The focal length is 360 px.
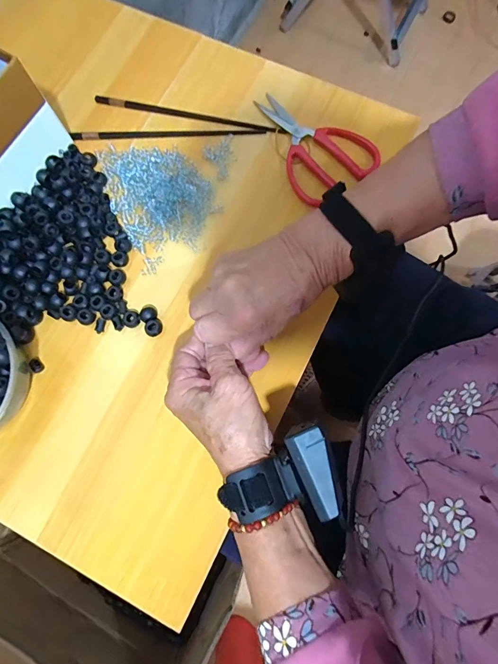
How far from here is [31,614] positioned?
57.1 cm

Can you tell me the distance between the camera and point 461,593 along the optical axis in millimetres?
209

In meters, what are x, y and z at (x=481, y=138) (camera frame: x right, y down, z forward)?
(0.155, -0.129, 0.242)

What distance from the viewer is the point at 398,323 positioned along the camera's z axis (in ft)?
1.493

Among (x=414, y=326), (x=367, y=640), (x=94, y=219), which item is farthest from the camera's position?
(x=414, y=326)

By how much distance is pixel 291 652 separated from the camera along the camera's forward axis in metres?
0.232

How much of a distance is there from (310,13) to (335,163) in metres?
0.950

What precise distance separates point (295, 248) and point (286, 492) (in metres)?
0.193

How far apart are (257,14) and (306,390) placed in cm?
116.9

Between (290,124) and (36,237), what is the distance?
0.315 metres

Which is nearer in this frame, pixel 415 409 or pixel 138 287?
pixel 415 409

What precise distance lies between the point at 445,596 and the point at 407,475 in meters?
0.093

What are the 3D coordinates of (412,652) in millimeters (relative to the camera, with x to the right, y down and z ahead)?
(106, 208, 236)

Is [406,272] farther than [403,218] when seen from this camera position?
Yes

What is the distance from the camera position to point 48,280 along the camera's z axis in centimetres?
38.5

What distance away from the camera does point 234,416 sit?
0.913 ft

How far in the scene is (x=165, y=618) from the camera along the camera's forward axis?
325 millimetres

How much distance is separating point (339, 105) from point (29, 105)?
0.349 metres

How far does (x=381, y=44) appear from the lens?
1092 mm

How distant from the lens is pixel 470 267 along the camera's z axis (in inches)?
35.69

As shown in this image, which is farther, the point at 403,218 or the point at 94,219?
the point at 94,219

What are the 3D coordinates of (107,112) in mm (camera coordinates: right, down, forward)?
(-176, -274, 452)

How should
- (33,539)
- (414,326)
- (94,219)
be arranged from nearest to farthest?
(33,539)
(94,219)
(414,326)
